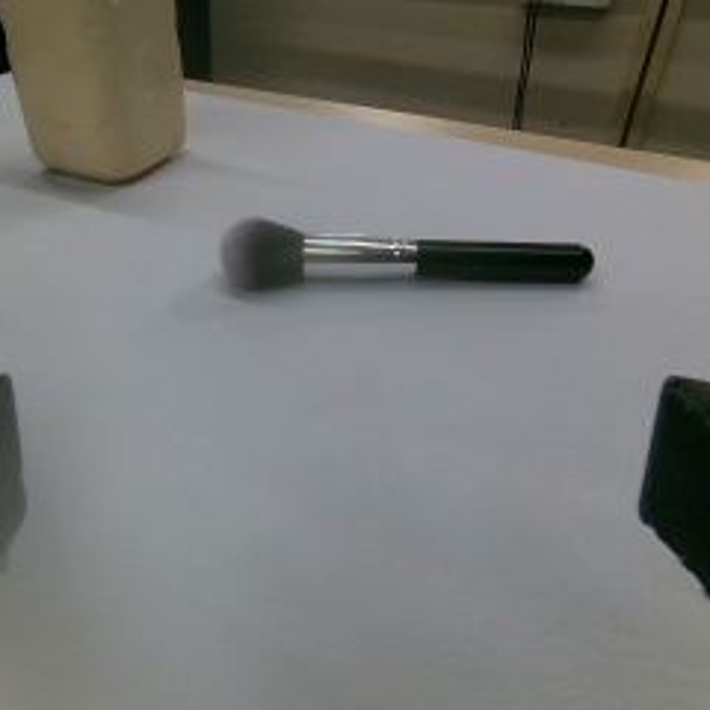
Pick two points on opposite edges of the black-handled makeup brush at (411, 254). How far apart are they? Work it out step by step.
Actual size ≈ 16.1 cm
Edges: (223, 254), (590, 254)
Size in pixels = 590 - 223 = 367 px
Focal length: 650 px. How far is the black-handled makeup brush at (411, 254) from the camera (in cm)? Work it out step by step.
Distance = focal length · actual size / size in pixels = 650 · 16.1 / 367 = 28.5 cm
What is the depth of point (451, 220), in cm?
34.2
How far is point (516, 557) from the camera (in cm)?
17.7
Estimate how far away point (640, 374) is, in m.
0.236
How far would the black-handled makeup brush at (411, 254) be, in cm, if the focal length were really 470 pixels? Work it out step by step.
Distance = focal length · actual size / size in pixels = 470 · 16.1 / 367 = 20.6 cm
